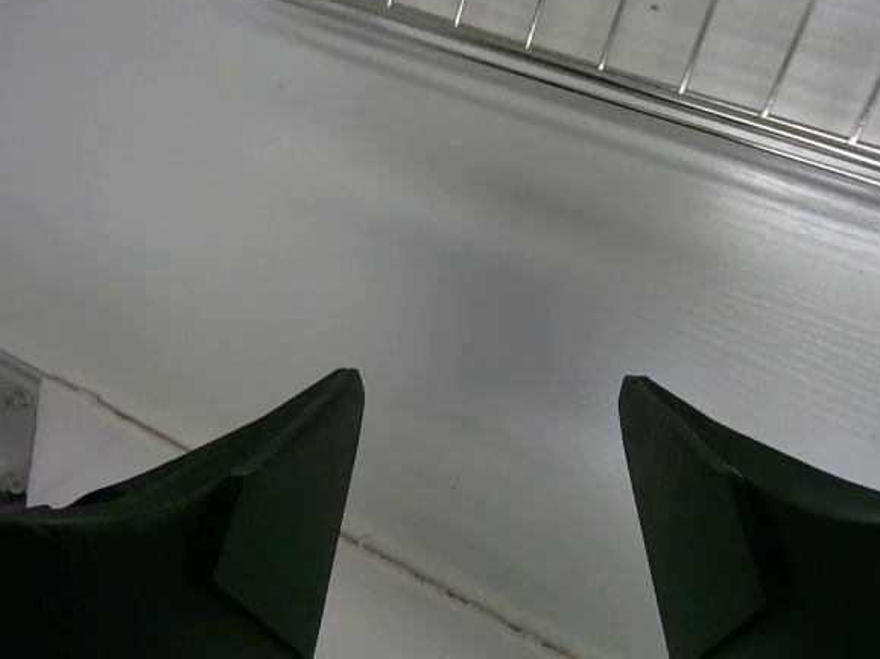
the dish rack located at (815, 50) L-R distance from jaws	0.12 meters right
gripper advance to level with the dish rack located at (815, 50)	0.13 meters
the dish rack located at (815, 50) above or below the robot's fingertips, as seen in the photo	above
